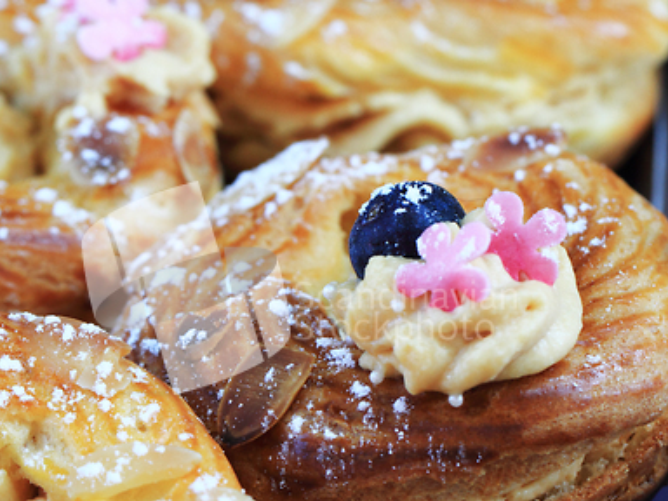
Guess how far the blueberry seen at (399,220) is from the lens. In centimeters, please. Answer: 18.4 cm
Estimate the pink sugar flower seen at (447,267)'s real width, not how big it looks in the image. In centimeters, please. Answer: 1.3 cm
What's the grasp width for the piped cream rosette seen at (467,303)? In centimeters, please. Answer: 3.0 cm
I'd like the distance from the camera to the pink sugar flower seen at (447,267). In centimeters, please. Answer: 17.5 cm
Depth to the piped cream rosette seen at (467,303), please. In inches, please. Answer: 6.9 in
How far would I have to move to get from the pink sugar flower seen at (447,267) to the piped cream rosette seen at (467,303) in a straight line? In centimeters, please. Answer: 0.5 cm
